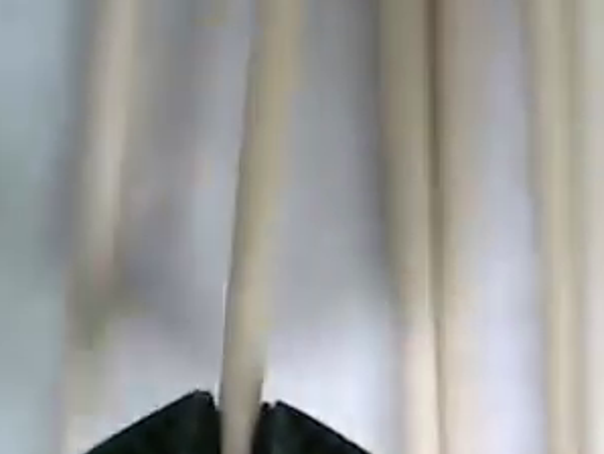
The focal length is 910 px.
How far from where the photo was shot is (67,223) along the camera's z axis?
134 millimetres

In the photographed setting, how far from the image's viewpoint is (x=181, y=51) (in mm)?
130

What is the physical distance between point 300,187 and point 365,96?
15 mm

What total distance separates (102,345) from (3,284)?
0.057ft

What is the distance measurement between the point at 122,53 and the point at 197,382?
0.161 ft

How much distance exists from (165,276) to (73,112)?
27 mm

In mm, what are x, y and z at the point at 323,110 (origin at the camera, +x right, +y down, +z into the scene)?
(3, -16, 128)

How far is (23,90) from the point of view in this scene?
129mm

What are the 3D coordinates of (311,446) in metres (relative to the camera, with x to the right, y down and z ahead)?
(0.001, 0.029, 0.121)

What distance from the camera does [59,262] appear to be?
13.5 cm

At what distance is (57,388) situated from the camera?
0.458ft

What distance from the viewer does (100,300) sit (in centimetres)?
13.8

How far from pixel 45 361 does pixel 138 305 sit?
1.7 centimetres

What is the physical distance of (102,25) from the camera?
0.420 feet

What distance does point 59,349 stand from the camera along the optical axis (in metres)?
0.138

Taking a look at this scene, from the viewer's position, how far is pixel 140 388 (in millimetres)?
139

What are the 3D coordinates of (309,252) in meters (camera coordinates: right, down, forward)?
(0.001, 0.004, 0.133)
